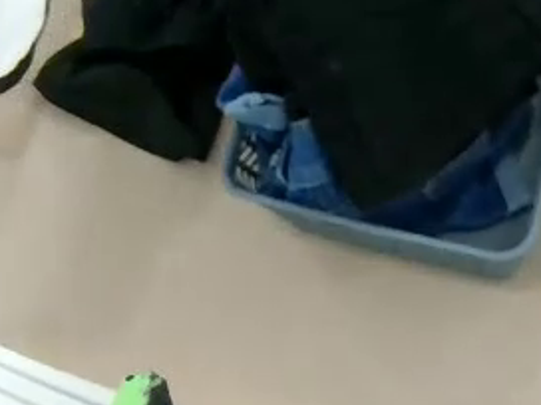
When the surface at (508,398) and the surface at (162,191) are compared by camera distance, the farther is the surface at (162,191).
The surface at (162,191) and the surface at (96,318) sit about 132 millimeters from each other.
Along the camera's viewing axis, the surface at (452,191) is 533 millimeters out.
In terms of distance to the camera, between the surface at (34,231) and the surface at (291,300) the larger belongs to the surface at (34,231).
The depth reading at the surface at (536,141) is 562 millimeters.
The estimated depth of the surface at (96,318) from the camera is 652 millimeters.
